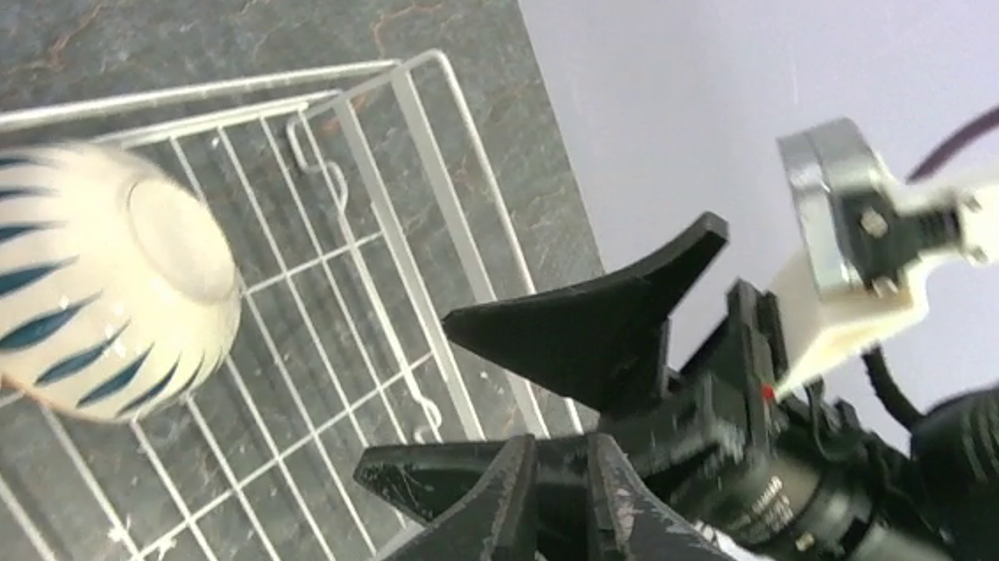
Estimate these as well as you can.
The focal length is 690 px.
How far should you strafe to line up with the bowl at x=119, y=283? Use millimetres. 153 to the left
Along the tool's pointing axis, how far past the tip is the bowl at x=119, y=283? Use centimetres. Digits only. 9.0
